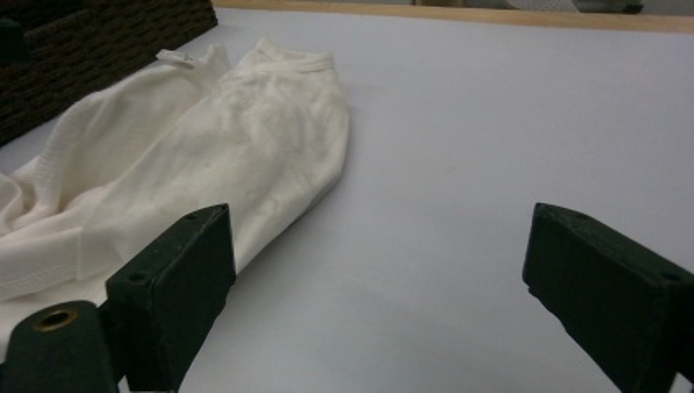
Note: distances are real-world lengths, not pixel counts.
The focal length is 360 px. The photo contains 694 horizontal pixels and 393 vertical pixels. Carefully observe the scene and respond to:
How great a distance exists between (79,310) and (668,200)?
0.241 meters

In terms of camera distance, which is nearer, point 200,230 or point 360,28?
point 200,230

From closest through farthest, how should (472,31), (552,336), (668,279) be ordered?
(668,279) < (552,336) < (472,31)

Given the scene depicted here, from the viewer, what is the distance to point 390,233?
188mm

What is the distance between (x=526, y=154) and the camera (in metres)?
0.215

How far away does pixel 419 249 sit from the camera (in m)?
0.178

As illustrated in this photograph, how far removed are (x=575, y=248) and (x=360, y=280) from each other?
106mm

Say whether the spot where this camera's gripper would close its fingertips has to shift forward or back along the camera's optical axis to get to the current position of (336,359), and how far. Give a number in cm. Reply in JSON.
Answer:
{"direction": "forward", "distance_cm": 3.3}

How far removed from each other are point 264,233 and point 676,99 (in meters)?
0.278

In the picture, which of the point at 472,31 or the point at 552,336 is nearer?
the point at 552,336

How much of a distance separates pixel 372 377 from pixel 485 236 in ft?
0.287

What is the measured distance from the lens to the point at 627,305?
66mm

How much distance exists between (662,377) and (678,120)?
0.752 ft

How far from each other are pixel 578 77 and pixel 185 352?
31.0 centimetres

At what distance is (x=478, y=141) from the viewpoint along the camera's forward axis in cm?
22.9

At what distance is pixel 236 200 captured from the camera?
0.173 meters

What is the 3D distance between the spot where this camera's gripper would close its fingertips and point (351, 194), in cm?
10.0

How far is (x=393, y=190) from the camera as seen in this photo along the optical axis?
0.209 meters

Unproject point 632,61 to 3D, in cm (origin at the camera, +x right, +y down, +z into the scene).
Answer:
(22.1, -10.5, 27.1)

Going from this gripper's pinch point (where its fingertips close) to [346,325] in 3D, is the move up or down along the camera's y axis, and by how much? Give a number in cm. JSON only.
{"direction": "down", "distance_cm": 4.8}

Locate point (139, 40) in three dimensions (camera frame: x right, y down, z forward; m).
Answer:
(-0.230, -0.176, 0.394)

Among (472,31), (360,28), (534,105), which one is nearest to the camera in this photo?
(534,105)

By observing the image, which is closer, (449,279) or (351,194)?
(449,279)

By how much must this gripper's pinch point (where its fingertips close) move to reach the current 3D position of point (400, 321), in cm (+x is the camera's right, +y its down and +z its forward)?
(1.5, 4.6, 4.1)

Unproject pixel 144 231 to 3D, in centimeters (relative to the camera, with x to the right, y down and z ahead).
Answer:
(-8.9, 1.5, 15.8)

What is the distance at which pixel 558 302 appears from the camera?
3.30 inches

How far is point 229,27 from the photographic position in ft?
1.520
